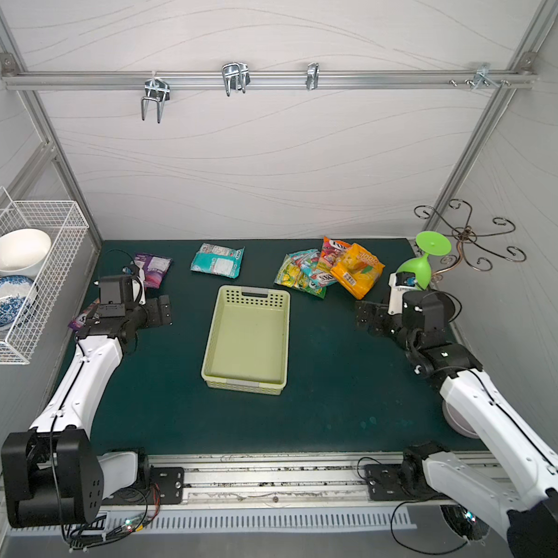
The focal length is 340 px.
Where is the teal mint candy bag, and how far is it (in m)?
(226, 262), 1.162 m
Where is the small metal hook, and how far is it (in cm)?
(312, 76), 81.0 cm
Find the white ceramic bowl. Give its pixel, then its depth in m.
(26, 247), 0.734 m
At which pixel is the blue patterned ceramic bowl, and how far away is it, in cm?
(1, 303), 66.7 cm
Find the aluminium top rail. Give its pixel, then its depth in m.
(462, 79), 0.822 m
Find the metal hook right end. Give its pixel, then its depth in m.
(485, 72), 0.791 m
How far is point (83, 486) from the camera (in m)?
0.40
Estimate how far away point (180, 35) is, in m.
0.78
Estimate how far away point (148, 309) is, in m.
0.77
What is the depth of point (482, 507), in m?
0.52
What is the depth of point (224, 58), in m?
0.82
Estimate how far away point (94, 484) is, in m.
0.43
